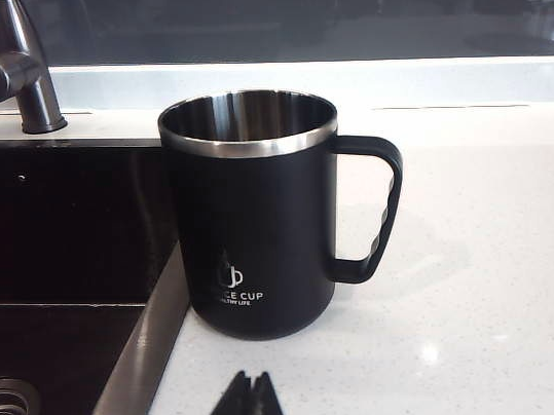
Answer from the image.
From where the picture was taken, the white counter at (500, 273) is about 11.0 in away.
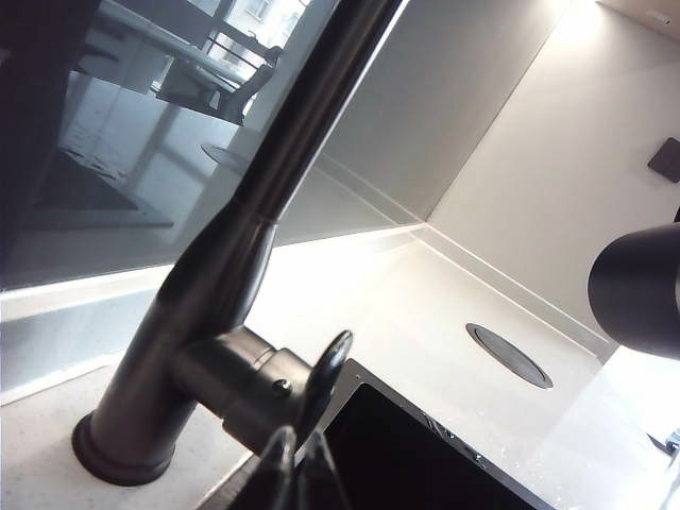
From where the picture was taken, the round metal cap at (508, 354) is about 32.5 in away.
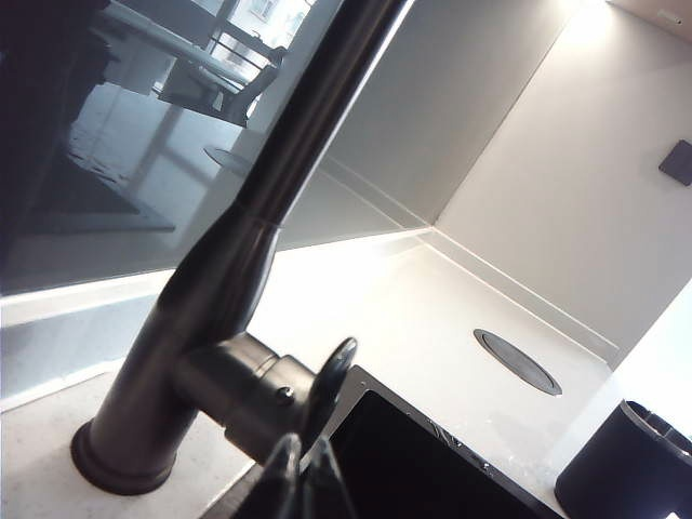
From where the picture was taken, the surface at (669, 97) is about 45.9 in away.
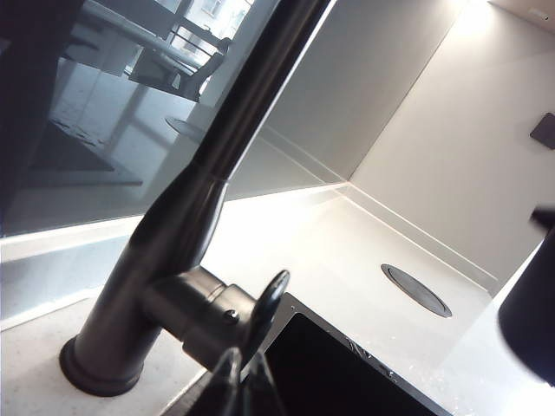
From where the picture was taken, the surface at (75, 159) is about 9.4 in away.
